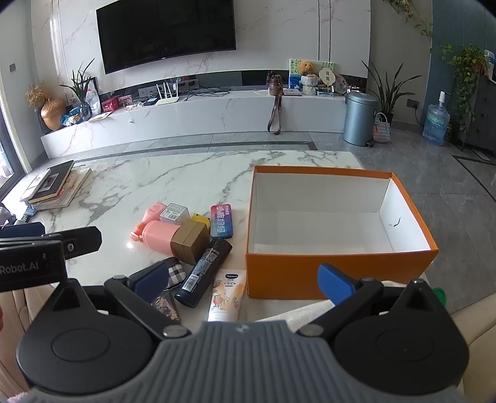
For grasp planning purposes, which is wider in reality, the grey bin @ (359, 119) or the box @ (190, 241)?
grey bin
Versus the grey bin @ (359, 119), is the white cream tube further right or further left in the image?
left
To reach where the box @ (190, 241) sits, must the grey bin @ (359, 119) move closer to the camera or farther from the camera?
closer
